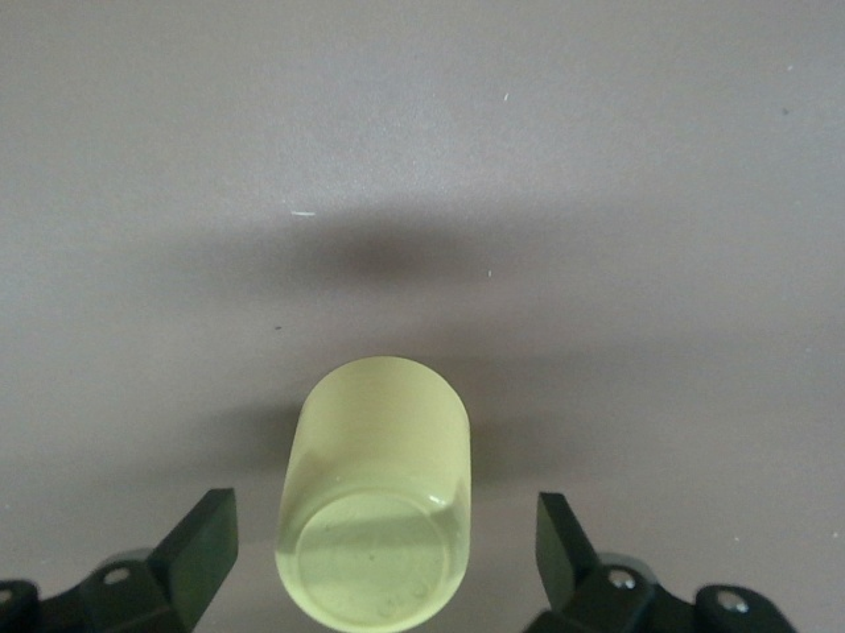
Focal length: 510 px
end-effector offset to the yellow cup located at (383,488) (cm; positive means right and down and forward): [0, -2, -2]
